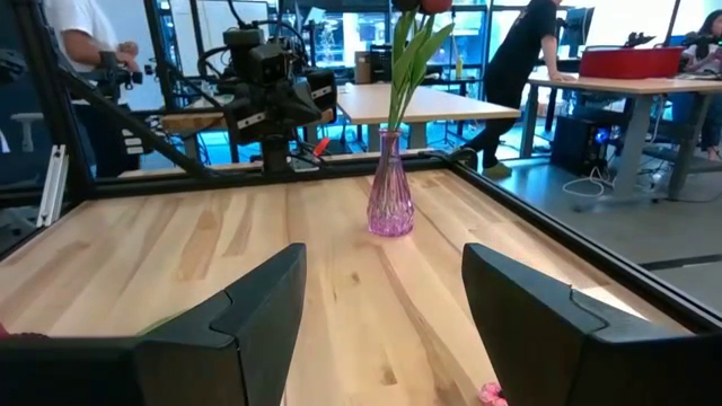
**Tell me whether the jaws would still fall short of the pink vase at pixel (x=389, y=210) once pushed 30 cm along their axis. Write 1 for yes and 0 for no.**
1

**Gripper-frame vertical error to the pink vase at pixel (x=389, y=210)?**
down 13.7 cm

